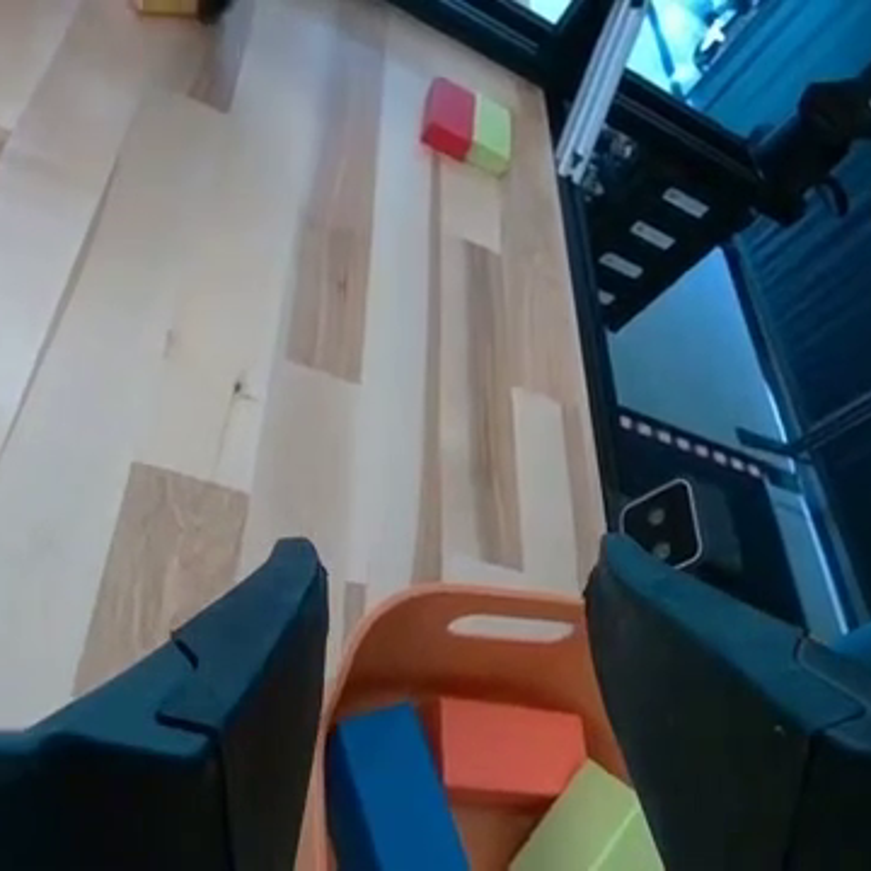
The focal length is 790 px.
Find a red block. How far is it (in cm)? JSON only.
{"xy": [453, 100], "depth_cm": 52.0}
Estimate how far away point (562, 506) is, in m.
0.39
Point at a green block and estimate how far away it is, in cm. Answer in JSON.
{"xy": [593, 831], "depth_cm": 24.7}
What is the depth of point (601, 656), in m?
0.10
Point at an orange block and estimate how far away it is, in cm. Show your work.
Position in the image: (506, 746)
Opposite edges: (500, 804), (511, 705)
Span in pixels = √((511 − 500)² + (804 − 705)²) = 100 px
Real span ≈ 3.2 cm
Distance from the camera = focal length × real span / span in pixels = 790 × 3.2 / 100 = 25.3 cm
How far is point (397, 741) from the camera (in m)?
0.25
